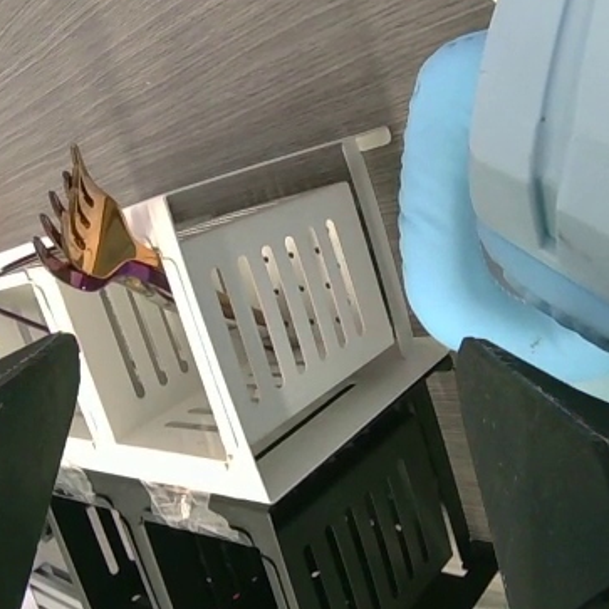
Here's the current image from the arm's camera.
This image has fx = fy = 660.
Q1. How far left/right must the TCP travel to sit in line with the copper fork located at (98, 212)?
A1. Something like 5 centimetres left.

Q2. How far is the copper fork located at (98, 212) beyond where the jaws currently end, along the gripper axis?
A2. Still 4 centimetres.

